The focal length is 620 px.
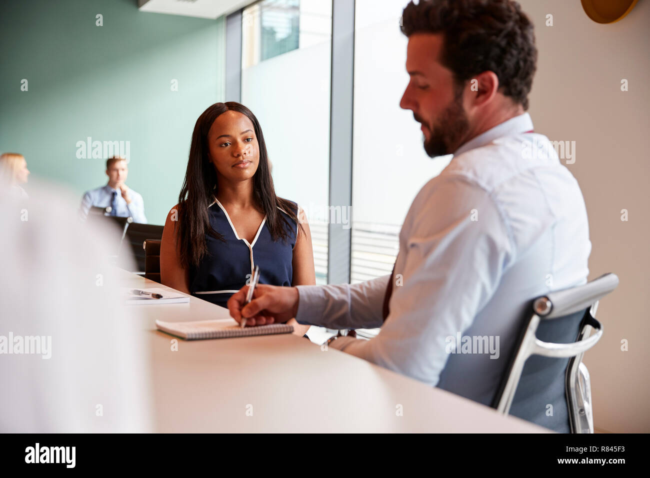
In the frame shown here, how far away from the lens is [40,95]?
22.5 feet

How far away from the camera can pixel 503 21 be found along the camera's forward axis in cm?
121

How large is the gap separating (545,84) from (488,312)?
7.44 feet

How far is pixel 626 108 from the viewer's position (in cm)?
265

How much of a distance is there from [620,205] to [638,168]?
0.59ft

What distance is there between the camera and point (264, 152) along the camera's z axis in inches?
97.2

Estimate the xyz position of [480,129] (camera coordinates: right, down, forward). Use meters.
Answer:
(0.32, -0.22, 1.27)

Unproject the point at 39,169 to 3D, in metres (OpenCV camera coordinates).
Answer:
(-3.09, -0.76, 6.73)

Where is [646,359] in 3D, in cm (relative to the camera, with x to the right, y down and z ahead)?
(135, 50, 261)

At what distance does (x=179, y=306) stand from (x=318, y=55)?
4225 millimetres

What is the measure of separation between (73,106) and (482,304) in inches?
270

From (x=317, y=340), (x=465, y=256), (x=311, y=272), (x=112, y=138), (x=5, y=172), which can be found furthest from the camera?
(x=112, y=138)

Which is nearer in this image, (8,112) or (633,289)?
(633,289)

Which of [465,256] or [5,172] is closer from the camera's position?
[5,172]

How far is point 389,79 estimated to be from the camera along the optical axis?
463 centimetres

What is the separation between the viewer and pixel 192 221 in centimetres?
225

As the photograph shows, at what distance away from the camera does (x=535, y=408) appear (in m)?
1.11

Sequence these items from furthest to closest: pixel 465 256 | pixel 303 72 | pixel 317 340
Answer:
pixel 303 72 → pixel 317 340 → pixel 465 256

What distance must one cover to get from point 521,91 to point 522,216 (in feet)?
1.13

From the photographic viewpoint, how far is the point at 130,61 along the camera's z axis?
717 cm

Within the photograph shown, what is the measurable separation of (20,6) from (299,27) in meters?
3.17

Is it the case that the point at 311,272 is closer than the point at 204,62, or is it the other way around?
the point at 311,272

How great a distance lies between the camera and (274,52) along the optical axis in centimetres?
665
